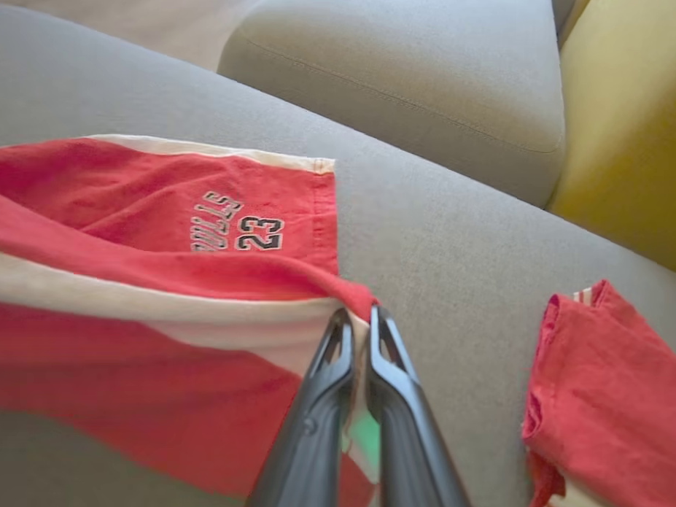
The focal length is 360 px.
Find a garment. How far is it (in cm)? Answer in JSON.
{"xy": [118, 290], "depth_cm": 11.6}
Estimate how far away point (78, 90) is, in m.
0.353
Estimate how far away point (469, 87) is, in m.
0.578
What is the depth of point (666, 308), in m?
0.357
